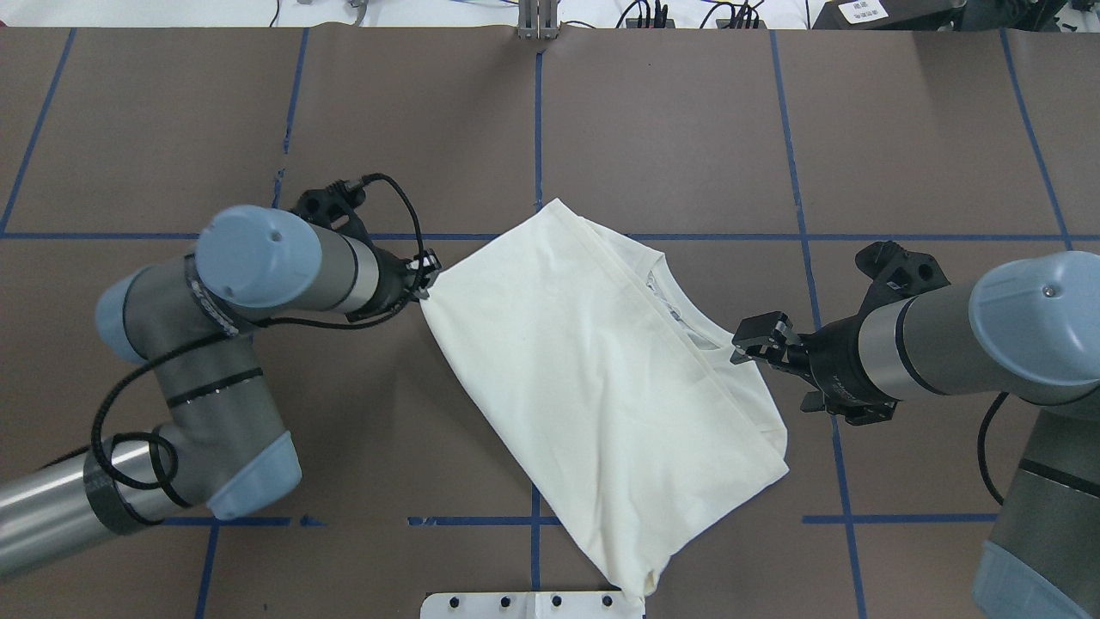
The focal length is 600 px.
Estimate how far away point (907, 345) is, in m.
0.417
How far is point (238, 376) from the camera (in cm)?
49.1
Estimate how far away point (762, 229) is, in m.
0.905
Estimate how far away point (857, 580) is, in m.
0.737
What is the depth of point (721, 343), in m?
0.840
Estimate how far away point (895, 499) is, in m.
0.770
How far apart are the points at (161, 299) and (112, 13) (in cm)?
107.5
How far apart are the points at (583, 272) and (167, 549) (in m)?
0.637
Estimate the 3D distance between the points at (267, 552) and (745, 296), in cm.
71.6
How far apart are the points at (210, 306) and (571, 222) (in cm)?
53.1
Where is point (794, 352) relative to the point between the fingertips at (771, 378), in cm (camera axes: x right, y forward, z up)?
-1.4, -9.7, 3.5
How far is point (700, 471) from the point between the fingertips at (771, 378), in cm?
18.5
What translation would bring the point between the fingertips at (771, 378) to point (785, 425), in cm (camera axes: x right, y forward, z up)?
7.4, 15.3, -8.0
